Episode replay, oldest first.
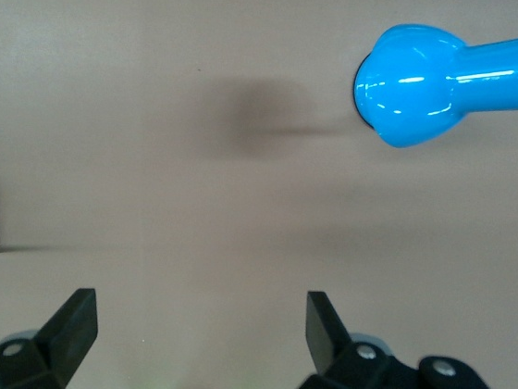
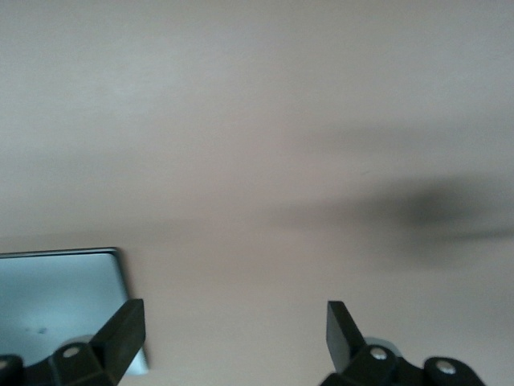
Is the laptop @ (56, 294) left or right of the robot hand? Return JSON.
{"estimate": "left"}

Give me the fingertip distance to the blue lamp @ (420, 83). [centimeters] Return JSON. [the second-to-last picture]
{"estimate_cm": 26}

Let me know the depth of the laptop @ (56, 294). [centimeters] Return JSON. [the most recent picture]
{"estimate_cm": 44}

